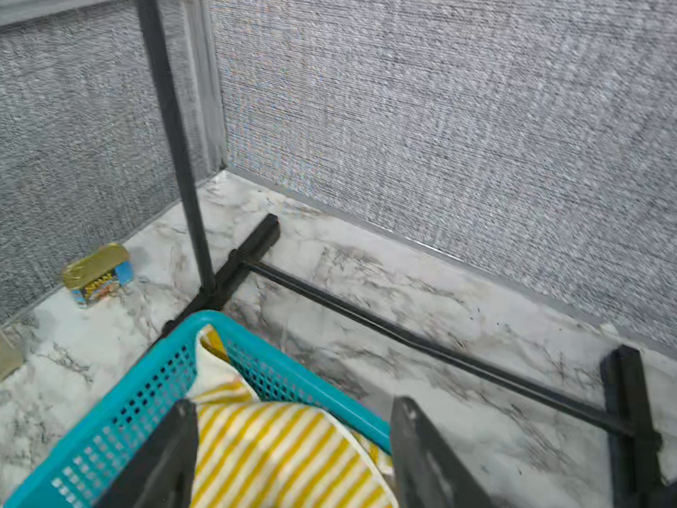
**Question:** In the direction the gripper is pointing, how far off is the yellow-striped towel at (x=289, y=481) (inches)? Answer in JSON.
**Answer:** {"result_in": 5.9}

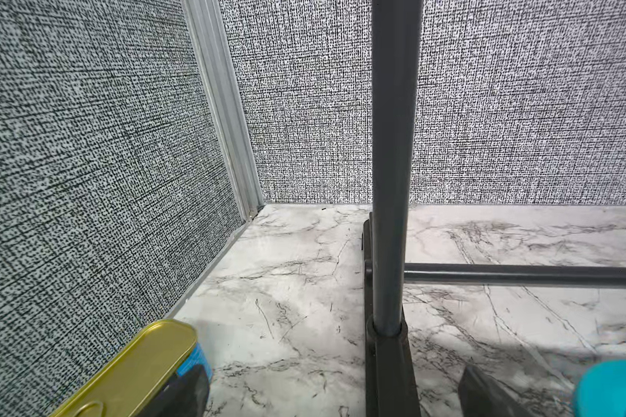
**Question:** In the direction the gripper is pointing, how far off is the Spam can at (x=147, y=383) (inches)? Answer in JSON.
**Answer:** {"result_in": 1.7}

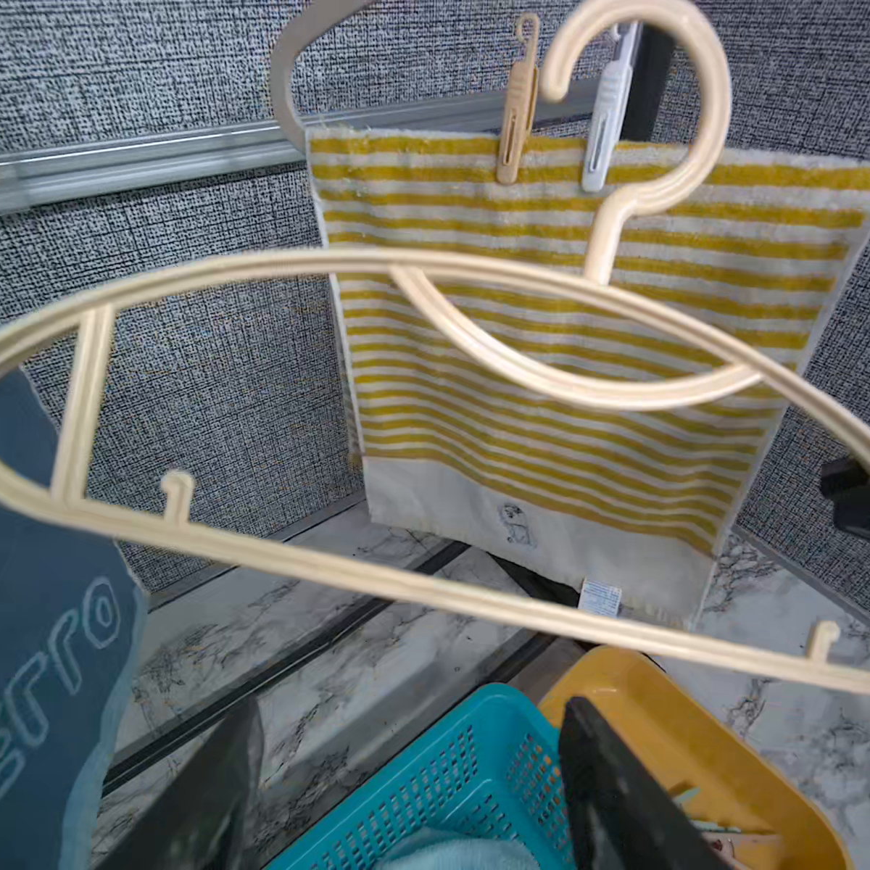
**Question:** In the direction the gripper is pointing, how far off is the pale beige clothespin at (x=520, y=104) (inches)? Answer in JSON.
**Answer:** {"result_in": 10.6}

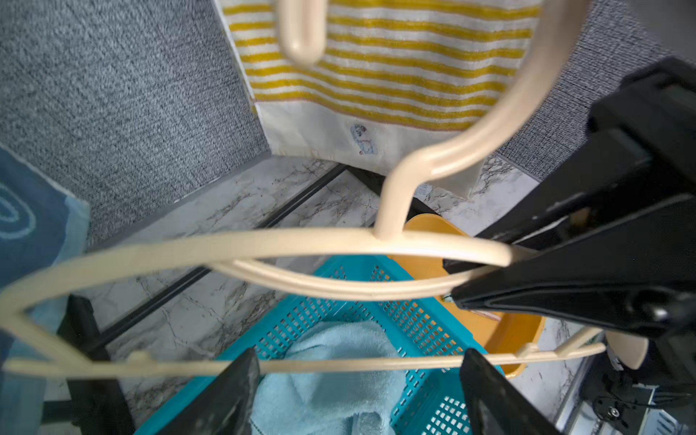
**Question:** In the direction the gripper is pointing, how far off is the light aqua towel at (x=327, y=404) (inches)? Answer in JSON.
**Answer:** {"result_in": 4.1}

